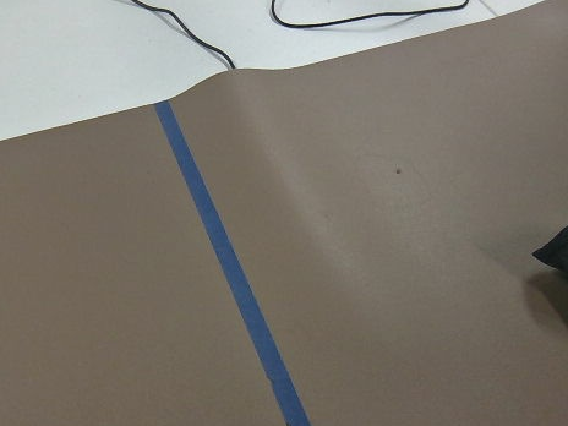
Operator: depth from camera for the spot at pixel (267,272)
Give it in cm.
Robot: It's roughly 31.1 cm from the lens.
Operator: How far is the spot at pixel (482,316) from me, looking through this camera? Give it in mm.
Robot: The camera is 297 mm from the spot at pixel (482,316).
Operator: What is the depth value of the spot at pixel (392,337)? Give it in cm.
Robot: Approximately 28.8 cm.
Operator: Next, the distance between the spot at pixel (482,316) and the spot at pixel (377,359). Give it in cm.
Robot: The distance is about 6.3 cm.
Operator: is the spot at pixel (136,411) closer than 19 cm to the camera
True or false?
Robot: False.
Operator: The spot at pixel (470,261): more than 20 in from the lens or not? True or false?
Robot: False.
